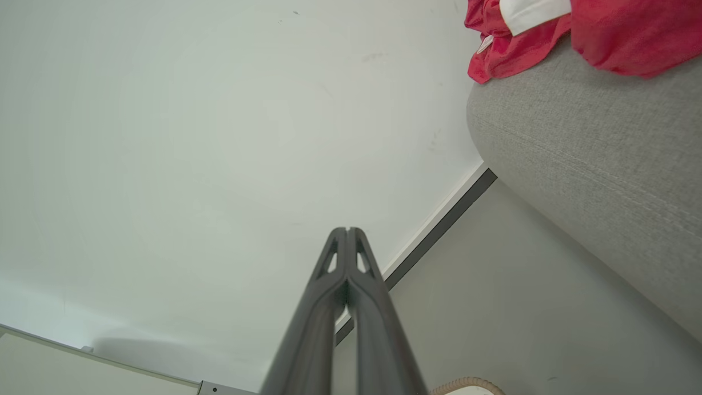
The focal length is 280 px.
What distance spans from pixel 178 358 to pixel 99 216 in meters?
0.59

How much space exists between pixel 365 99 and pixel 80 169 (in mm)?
655

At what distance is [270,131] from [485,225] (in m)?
0.55

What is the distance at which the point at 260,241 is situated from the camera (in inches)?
29.37

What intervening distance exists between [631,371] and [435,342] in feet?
1.20

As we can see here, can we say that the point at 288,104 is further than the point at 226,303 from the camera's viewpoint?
No

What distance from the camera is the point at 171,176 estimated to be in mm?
644

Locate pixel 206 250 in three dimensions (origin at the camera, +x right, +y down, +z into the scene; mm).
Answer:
(-392, 142, 743)

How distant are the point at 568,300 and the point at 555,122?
37.0 centimetres

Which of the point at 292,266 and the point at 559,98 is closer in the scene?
the point at 559,98

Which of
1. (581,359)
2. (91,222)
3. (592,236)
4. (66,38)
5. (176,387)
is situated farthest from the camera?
(176,387)

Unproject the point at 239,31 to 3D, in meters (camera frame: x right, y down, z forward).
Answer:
(-0.205, -0.306, 0.531)

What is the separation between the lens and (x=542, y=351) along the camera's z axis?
0.44 metres

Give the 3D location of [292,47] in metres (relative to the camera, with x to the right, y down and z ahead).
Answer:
(-0.112, -0.285, 0.550)

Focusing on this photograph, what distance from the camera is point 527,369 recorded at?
44.7 cm

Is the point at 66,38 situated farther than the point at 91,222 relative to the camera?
No

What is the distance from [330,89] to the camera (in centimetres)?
59.1

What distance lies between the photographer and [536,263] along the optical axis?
1.736ft

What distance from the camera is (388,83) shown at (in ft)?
1.95

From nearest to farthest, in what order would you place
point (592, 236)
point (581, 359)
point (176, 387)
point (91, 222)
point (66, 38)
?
point (592, 236) → point (581, 359) → point (66, 38) → point (91, 222) → point (176, 387)

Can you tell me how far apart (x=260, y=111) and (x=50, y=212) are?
1.929 feet

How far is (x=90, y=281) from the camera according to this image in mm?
759

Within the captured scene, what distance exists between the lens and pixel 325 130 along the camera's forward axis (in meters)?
0.63
